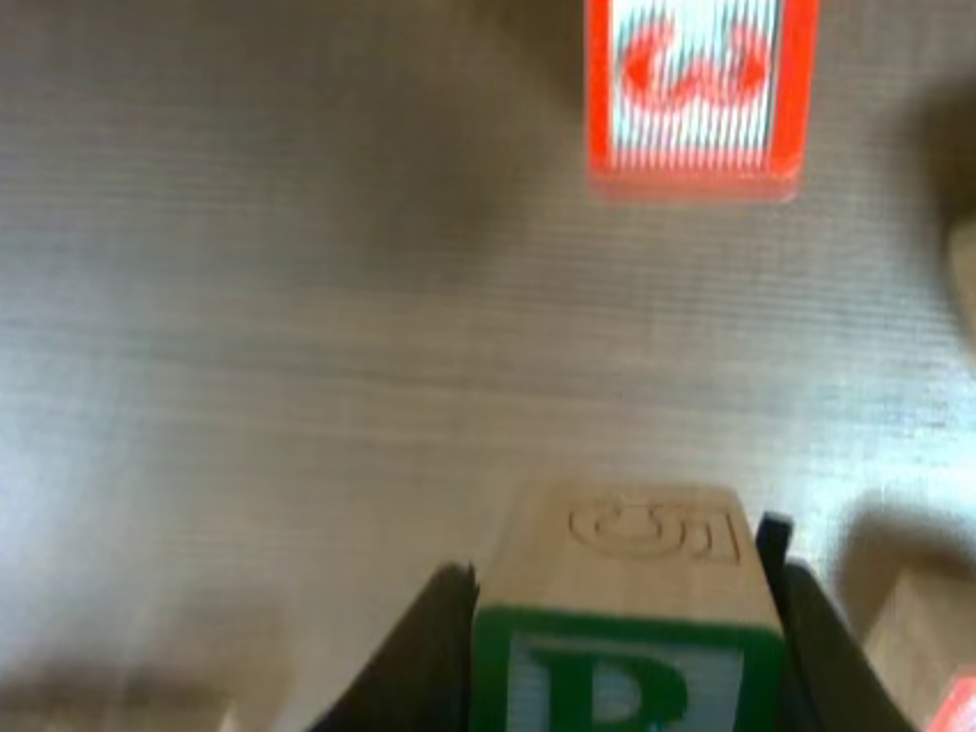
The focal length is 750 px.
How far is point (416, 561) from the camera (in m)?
0.173
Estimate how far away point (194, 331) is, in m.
0.149
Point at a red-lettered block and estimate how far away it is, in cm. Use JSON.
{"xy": [699, 1], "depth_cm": 9.5}
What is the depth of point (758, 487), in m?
0.164
